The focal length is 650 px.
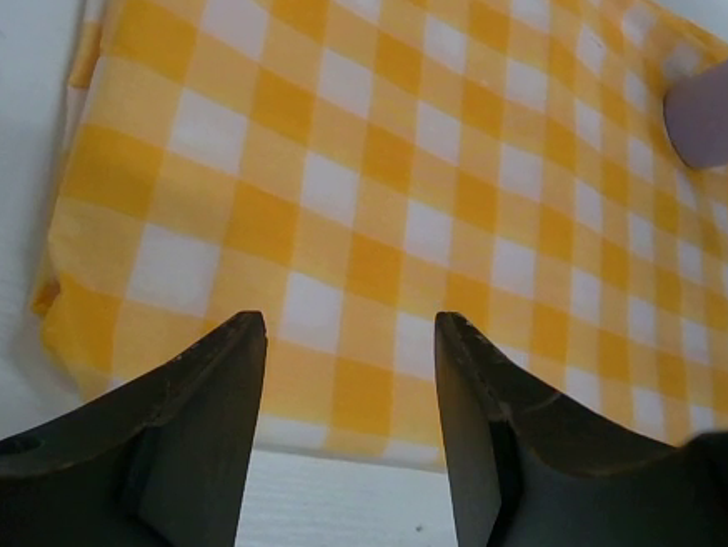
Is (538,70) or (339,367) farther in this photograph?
(538,70)

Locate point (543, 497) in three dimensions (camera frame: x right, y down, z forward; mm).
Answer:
(17, 21, 62)

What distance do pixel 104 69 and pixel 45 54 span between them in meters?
0.02

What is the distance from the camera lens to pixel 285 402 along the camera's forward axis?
223 mm

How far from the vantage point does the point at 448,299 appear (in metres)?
0.28

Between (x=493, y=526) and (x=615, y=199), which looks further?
(x=615, y=199)

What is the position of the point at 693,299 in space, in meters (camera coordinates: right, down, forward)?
(0.204, 0.016, 0.394)

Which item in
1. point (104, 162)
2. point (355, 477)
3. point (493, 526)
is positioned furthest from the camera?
point (355, 477)

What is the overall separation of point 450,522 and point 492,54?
224 millimetres

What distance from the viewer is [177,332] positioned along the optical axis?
0.21 m

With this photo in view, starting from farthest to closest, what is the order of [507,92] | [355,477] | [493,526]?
[507,92] > [355,477] > [493,526]

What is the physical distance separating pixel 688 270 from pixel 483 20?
202 mm

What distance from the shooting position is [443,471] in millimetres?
270

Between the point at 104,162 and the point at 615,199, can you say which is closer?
the point at 104,162

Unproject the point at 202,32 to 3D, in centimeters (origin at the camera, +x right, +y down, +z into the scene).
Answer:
(-5.8, -8.6, 23.2)

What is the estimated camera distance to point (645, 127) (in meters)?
0.41

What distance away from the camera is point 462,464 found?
114 millimetres

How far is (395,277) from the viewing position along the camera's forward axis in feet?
0.86

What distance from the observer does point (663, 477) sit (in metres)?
0.04

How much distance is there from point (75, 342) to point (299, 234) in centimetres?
8.7

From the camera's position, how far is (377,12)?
28.9cm

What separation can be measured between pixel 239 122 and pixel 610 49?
0.881 ft

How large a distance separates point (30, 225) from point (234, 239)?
6.2cm
